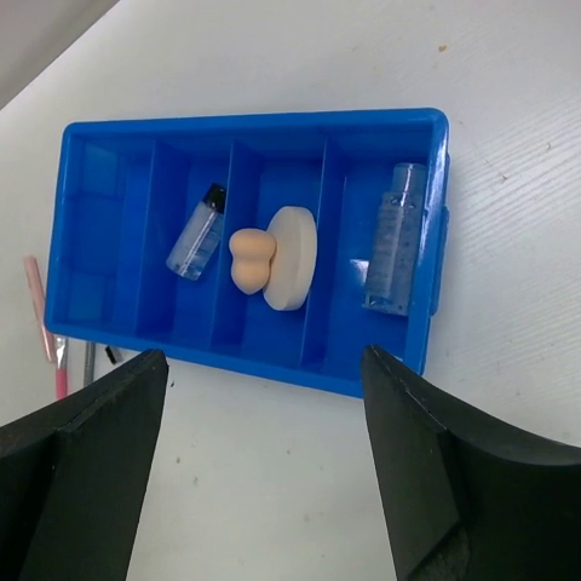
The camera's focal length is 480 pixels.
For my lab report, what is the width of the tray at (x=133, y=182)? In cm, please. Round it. about 20 cm
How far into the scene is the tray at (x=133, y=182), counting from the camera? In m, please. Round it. about 0.51 m
